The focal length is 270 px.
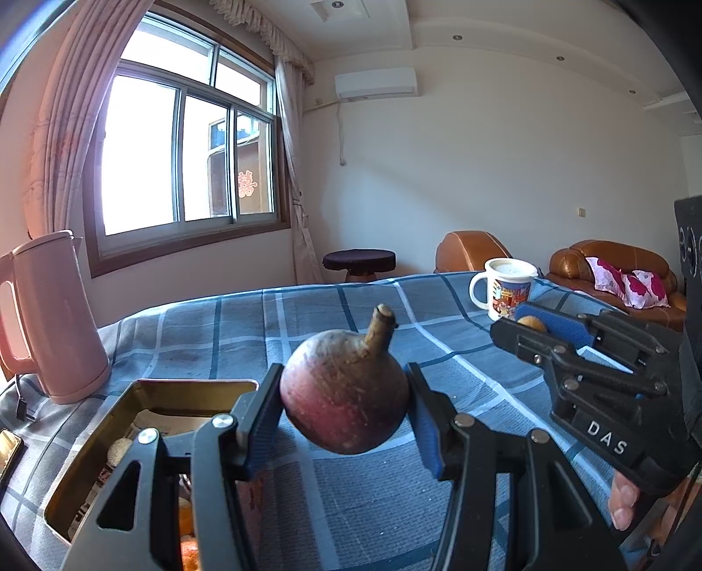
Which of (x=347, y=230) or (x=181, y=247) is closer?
(x=181, y=247)

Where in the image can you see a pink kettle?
(48, 316)

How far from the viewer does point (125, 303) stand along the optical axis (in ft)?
2.891

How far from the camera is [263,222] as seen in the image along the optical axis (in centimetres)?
201.8

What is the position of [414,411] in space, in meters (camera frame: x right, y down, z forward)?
(0.026, 0.041, 0.091)

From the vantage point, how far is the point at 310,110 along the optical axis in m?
2.218

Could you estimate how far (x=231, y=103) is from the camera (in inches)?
55.65

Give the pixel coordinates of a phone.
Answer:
(7, 453)

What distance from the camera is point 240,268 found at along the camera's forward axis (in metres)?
1.719

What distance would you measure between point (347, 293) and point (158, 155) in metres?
1.384

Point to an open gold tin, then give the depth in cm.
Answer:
(145, 395), 21.3 cm

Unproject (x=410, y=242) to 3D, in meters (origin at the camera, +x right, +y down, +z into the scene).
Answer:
(0.625, -0.545, 2.413)

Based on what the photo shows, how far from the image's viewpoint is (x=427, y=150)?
82.32 inches

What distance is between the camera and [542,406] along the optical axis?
0.205 m

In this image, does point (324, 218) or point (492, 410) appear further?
point (324, 218)

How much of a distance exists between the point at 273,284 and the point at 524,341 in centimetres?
213.3

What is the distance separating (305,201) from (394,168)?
36.66 inches

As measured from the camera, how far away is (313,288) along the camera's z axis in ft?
1.471

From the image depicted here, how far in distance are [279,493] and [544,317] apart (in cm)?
21.5

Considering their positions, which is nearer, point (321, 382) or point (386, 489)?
point (321, 382)

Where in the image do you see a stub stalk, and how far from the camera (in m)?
[379,331], 0.088 m
